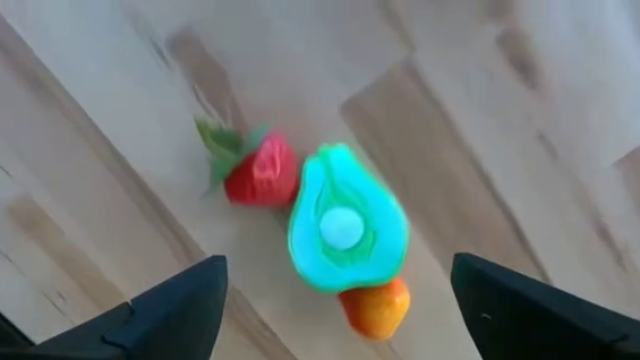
(1) how far to the small orange fruit from gripper tips in each direction
Don't use digits.
Solution: right: one centimetre, then down: four centimetres, then forward: three centimetres
(2) In the direction the gripper is pointing, how far off is the cream pit? Don't use digits.
Solution: four centimetres
(3) To line the hand up with the strawberry, how far left or right, and how far up or down? Don't use digits.
Solution: left: three centimetres, then up: two centimetres
(4) How far in the gripper's pointing direction does the strawberry lie beyond the fingertips? Don't use digits.
Solution: four centimetres
